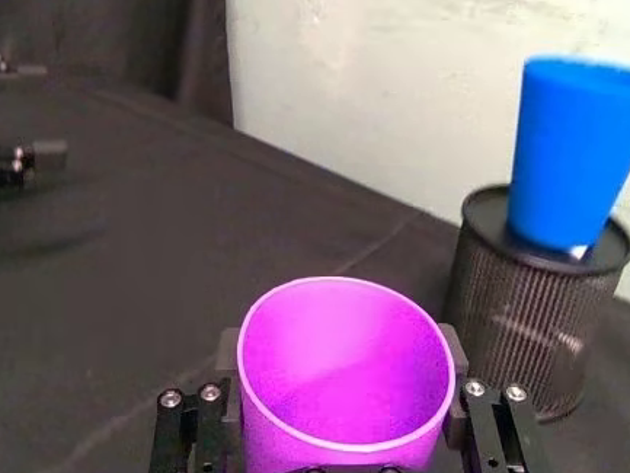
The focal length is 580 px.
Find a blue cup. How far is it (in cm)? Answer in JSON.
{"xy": [589, 112], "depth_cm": 24.1}
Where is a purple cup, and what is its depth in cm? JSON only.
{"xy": [347, 370], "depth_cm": 16.9}
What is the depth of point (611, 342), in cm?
35.6
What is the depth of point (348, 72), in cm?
86.9
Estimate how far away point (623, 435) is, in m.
0.29
